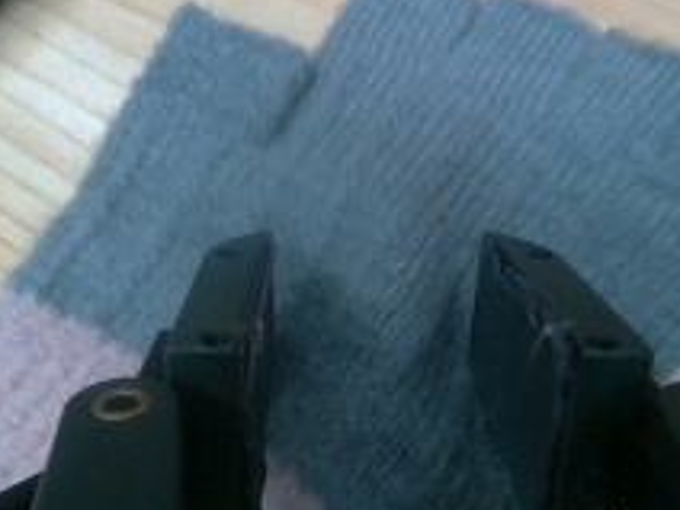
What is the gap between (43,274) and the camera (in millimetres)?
122

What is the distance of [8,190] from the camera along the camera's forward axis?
0.430 ft

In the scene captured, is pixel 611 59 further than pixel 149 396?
Yes

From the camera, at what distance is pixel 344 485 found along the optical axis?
0.092 m

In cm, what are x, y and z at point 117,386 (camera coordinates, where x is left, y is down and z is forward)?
(2.2, 1.3, 6.8)

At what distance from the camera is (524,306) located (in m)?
0.080

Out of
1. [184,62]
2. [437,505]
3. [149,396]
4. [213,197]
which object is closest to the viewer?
[149,396]

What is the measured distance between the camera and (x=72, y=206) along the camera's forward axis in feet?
0.417

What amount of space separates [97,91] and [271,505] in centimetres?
9.2

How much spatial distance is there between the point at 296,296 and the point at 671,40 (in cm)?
9.8

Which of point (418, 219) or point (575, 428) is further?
point (418, 219)

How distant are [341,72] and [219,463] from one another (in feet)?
0.258

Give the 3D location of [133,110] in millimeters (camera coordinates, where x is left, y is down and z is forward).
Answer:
(41, -28, 135)

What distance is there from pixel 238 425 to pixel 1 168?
9.1 centimetres

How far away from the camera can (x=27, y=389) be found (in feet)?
0.377

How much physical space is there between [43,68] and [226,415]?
0.341 feet

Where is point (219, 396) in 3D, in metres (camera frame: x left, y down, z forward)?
(0.012, 0.014, 0.070)

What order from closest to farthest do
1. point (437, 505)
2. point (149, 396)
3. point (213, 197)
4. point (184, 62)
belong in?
point (149, 396), point (437, 505), point (213, 197), point (184, 62)

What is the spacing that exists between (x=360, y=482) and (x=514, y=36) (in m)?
0.089

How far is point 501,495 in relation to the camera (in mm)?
91

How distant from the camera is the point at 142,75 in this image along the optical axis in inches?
5.42

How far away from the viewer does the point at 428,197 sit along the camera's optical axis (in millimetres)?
108

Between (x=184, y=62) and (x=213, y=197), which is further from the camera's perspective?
(x=184, y=62)
